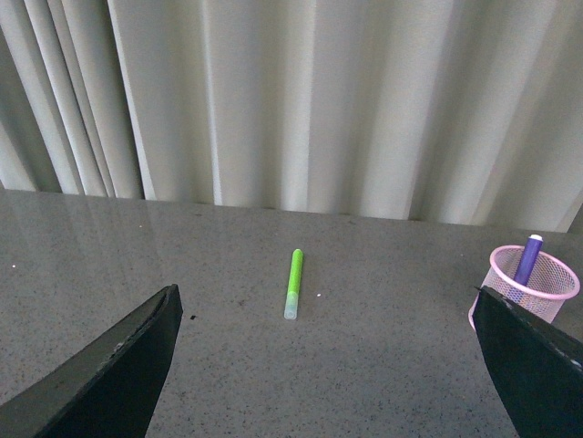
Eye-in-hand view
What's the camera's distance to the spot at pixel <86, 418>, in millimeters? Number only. 62
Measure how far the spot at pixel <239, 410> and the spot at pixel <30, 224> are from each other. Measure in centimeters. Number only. 50.2
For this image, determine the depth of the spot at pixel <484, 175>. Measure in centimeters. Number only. 62.2
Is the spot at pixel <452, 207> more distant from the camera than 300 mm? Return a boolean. True
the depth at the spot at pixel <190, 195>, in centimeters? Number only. 73.5
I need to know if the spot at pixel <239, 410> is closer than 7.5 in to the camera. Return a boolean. False
